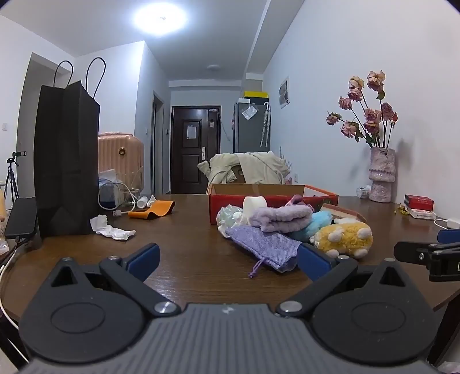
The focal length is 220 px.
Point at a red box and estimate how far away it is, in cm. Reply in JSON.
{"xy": [412, 203], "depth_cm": 54.3}
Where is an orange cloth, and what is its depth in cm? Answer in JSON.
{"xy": [160, 208], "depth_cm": 58.4}
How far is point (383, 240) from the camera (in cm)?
36.9
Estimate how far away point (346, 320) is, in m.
0.047
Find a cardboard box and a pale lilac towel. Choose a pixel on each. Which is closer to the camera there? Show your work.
Cardboard box: at (277, 198), depth ≈ 49.9 cm
Pale lilac towel: at (289, 218), depth ≈ 34.5 cm
Compare the depths: 34.5 < 49.9
Closer to the camera: pale lilac towel
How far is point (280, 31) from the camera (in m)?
2.140
